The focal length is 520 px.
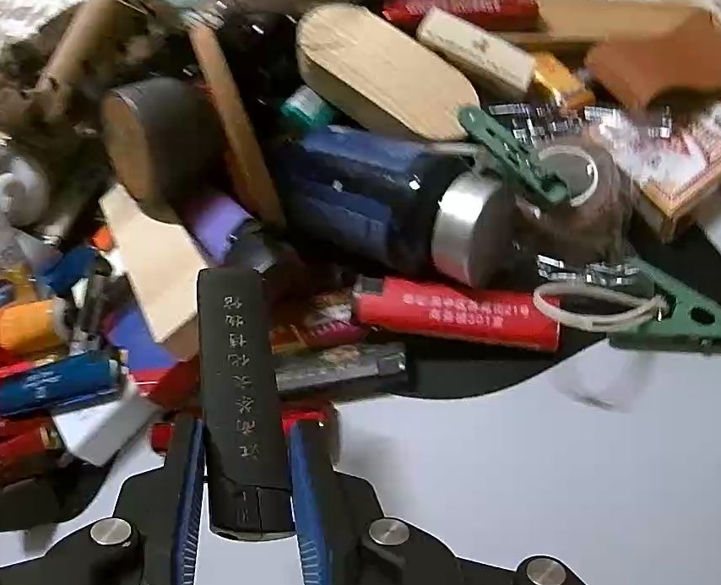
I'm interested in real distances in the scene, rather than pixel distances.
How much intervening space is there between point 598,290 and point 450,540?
106 mm

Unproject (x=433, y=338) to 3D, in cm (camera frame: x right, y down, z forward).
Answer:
(3.0, 1.8, 20.6)

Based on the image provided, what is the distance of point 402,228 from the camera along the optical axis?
192 mm

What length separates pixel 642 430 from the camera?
164mm

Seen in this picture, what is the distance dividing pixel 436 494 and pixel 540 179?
12.4 centimetres

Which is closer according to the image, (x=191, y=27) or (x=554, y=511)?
(x=554, y=511)

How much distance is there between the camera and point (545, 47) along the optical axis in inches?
9.29

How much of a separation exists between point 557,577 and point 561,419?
0.115 meters

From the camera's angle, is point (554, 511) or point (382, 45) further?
point (382, 45)

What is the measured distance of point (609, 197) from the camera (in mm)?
191

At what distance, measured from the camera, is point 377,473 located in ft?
0.619

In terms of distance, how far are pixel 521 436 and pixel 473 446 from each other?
18mm

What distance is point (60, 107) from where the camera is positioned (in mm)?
255

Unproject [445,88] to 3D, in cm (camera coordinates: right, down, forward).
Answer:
(4.2, -9.2, 22.3)

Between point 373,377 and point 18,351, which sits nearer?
point 373,377

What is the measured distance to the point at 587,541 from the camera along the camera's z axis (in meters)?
0.154

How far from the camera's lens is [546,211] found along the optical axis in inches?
7.56

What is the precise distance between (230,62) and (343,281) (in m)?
0.123

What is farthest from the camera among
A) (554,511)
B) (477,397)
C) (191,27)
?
(191,27)

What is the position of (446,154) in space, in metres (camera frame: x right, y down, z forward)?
(0.036, -0.054, 0.201)

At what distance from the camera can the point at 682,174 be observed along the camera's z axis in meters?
0.188

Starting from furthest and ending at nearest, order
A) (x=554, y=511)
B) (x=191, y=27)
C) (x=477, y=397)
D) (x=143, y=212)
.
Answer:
(x=143, y=212), (x=191, y=27), (x=477, y=397), (x=554, y=511)

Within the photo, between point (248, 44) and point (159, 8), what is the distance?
0.395 feet
